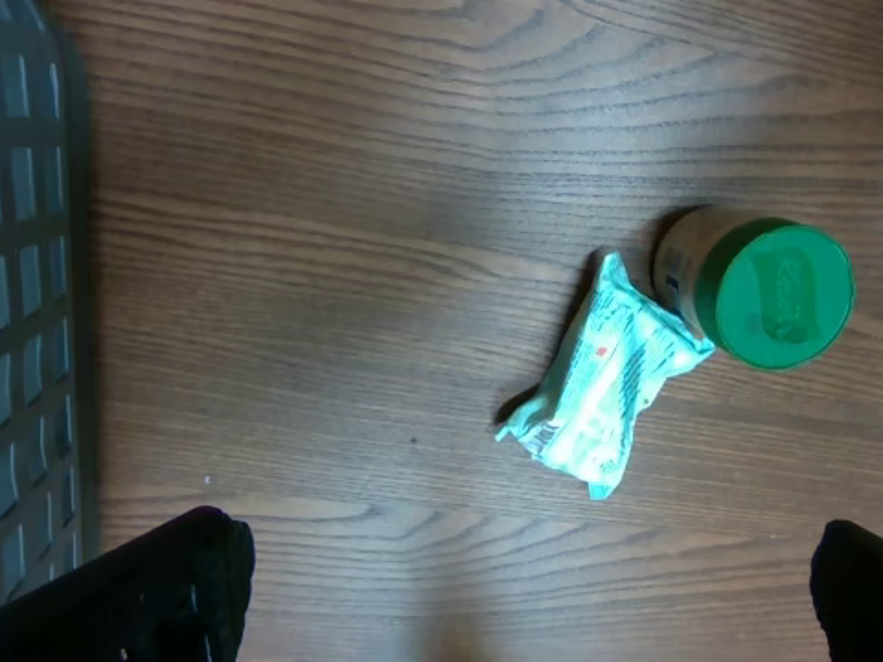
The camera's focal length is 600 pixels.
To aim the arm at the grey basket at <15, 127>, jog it 181 mm left and 45 mm up.
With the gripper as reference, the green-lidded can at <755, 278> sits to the right.
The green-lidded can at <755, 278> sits 254 mm from the camera.
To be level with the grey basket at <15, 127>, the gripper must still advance 148 mm.
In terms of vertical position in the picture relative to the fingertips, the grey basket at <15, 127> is further up.
